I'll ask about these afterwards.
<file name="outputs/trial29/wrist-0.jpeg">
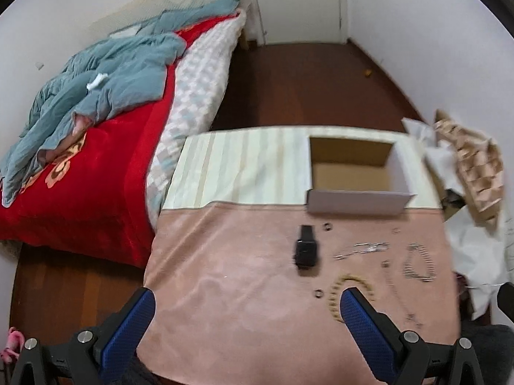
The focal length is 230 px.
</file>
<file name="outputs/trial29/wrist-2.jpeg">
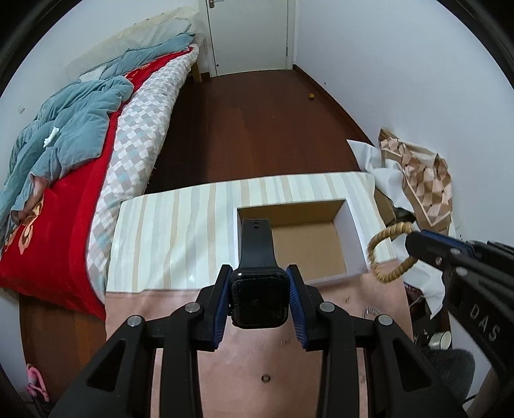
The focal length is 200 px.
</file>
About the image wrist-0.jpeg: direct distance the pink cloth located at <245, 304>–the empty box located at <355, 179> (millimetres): 302
